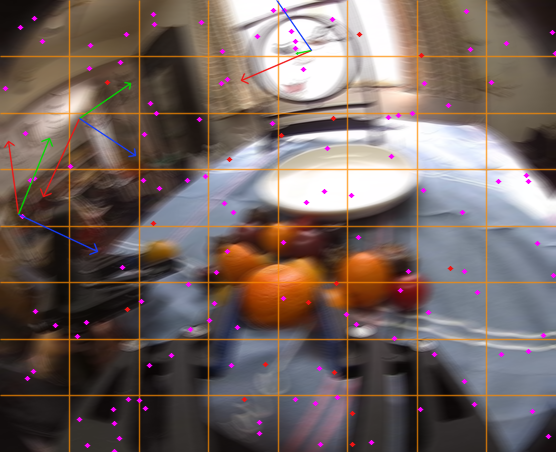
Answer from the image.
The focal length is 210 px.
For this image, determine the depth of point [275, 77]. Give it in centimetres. I'd say 51.3 centimeters.
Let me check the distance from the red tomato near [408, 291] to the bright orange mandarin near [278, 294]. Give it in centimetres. Roughly 10.9 centimeters.
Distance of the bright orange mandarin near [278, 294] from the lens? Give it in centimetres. I'd say 10.3 centimeters.
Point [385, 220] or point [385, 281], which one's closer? Point [385, 281].
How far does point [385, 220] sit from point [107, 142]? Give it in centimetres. My estimate is 388.1 centimeters.
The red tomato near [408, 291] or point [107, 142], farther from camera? Point [107, 142] is further.
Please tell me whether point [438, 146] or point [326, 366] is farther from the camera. Point [438, 146] is further.
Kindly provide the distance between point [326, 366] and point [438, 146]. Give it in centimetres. Just about 55.3 centimeters.
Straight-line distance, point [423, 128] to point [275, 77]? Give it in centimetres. Around 50.8 centimeters.
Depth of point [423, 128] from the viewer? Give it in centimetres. 52.8 centimeters.
